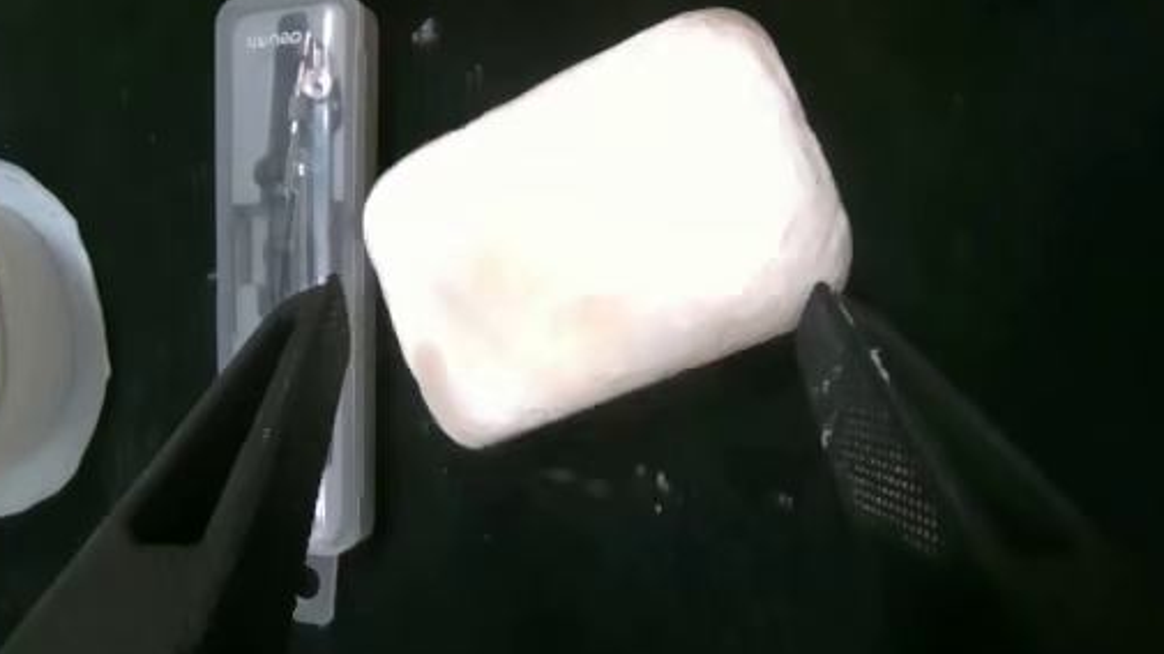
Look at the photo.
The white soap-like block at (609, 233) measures 5.8 centimetres across.
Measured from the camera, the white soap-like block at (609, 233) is 12.9 centimetres away.
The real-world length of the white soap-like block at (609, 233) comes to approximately 8.1 centimetres.
